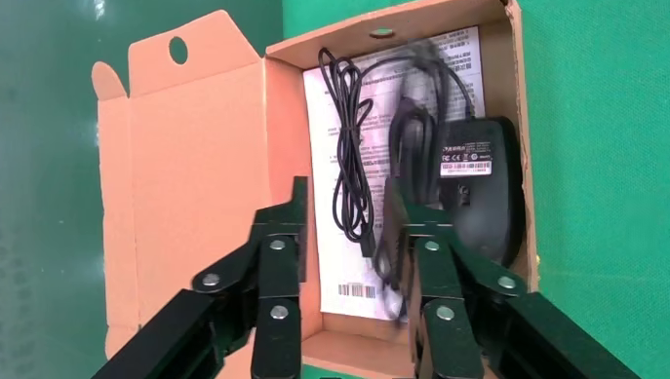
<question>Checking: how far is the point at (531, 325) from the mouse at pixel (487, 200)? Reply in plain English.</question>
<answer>They're about 157 millimetres apart.</answer>
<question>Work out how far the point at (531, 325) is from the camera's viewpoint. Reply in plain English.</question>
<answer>It's about 96 millimetres away.</answer>
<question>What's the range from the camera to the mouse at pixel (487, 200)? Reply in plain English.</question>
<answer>I'd say 245 millimetres.</answer>
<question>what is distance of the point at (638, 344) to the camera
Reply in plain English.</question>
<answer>That's 238 millimetres.</answer>
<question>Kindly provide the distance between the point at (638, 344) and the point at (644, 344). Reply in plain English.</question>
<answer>Just about 3 millimetres.</answer>
